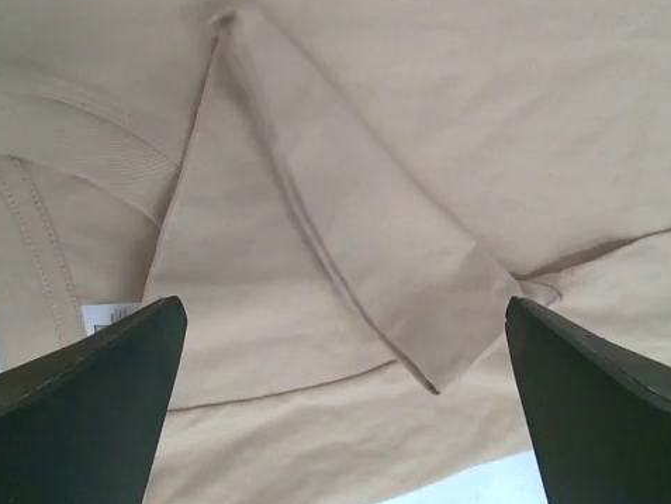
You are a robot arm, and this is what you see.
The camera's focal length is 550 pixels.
Q: Tell me the distance from the camera to the point at <314, 68>.
A. 212 mm
B. 449 mm
A: A
Q: The point at <646, 90> or the point at <123, 194>, farther from camera?
A. the point at <123, 194>
B. the point at <646, 90>
A: B
Q: The point at <390, 342> and the point at <47, 361>: which is further from the camera?
A. the point at <47, 361>
B. the point at <390, 342>
A: B
